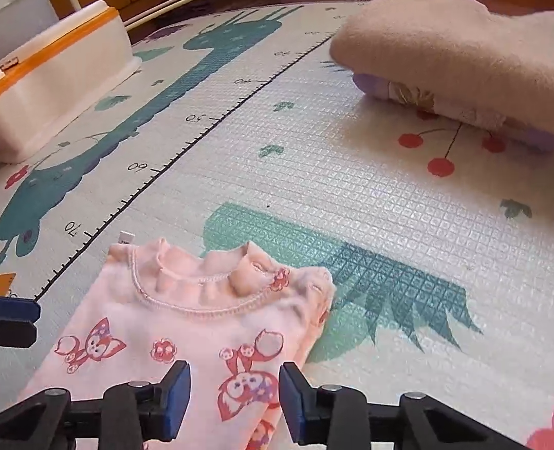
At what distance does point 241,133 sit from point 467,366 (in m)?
0.321

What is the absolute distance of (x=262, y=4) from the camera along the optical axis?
3.147ft

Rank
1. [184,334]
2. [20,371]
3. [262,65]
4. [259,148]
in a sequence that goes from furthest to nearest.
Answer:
[262,65] > [259,148] > [20,371] > [184,334]

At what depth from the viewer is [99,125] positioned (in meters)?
0.572

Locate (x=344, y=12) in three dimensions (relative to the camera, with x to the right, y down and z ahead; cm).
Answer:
(14.6, -43.5, 68.7)

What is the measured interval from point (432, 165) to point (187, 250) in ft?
0.700

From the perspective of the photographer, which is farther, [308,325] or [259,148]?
[259,148]

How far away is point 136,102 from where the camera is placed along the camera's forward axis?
23.28 inches

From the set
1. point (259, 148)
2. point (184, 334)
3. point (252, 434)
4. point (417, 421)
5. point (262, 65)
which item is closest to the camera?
point (417, 421)

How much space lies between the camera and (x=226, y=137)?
40.9 cm

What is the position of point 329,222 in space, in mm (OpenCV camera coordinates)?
(38, -2, 280)

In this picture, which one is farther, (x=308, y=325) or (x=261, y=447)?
(x=308, y=325)

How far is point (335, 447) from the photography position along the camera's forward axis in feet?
0.205

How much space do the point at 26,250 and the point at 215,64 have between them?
1.402 feet

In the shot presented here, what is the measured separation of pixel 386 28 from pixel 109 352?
0.349 metres

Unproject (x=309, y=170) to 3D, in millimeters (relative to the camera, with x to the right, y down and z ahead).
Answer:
(29, -47, 331)

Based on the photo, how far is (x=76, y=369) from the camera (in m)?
0.222

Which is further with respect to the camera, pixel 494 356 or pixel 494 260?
pixel 494 260

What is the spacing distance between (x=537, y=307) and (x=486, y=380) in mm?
60

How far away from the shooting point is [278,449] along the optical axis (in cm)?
17.2

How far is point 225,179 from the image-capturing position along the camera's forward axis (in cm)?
35.2

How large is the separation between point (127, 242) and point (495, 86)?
0.337 meters

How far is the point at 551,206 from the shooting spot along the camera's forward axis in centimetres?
23.9
